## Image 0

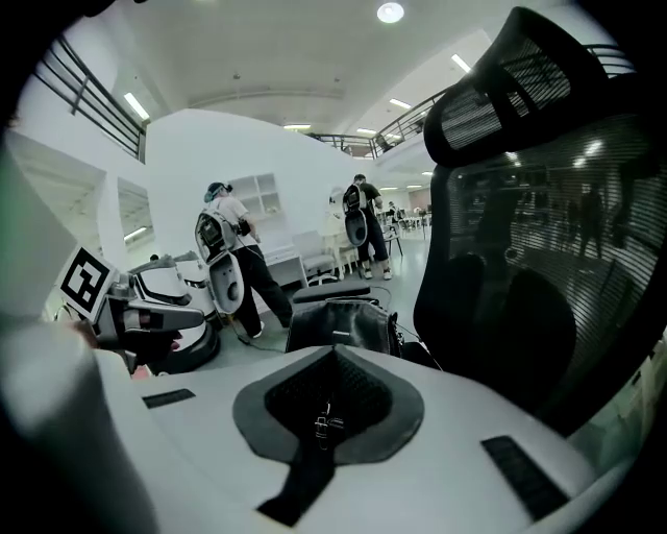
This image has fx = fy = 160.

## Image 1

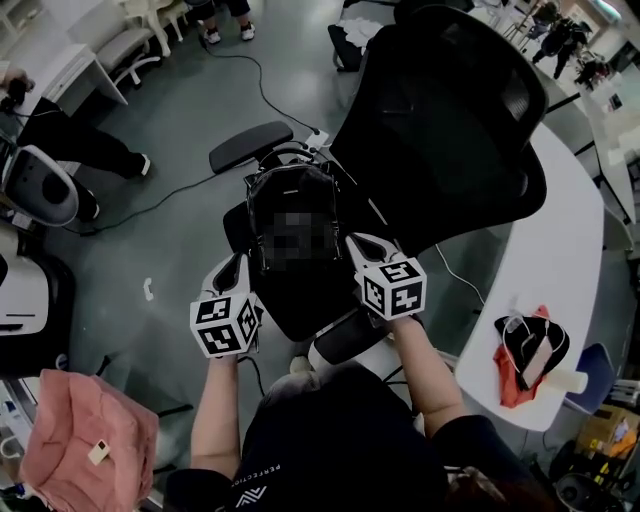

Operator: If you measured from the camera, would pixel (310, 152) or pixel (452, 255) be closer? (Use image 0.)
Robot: pixel (452, 255)
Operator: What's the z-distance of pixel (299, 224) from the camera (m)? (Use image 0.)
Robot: 2.42
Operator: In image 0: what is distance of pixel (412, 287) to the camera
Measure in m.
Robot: 1.86
